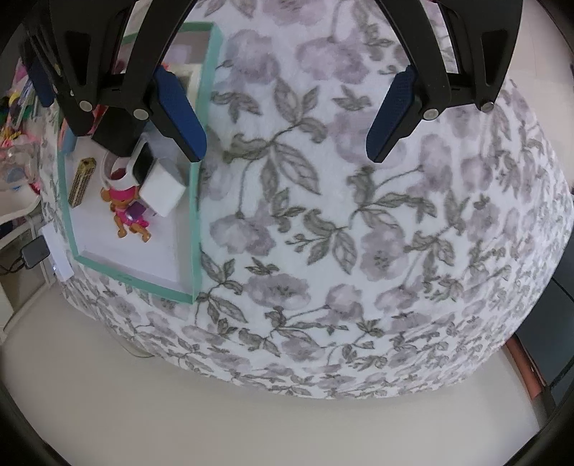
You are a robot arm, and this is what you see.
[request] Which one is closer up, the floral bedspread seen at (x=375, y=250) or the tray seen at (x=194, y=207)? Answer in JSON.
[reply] {"estimate": "tray"}
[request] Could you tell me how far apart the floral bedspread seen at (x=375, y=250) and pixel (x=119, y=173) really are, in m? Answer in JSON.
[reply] {"estimate_m": 0.283}
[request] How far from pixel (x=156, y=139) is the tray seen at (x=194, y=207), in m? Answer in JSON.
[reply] {"estimate_m": 0.084}
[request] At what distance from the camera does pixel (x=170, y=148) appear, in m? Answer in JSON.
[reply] {"estimate_m": 0.189}
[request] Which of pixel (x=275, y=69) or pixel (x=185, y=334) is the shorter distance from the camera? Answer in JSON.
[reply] {"estimate": "pixel (x=275, y=69)"}
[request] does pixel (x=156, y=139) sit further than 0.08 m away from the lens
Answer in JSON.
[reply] {"estimate": true}
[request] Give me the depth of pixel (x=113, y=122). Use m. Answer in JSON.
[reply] {"estimate_m": 0.128}
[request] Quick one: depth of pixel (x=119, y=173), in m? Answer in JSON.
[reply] {"estimate_m": 0.170}
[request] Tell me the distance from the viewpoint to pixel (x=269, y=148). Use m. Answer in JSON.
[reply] {"estimate_m": 0.192}
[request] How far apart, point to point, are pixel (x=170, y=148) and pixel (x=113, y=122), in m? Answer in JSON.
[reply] {"estimate_m": 0.069}
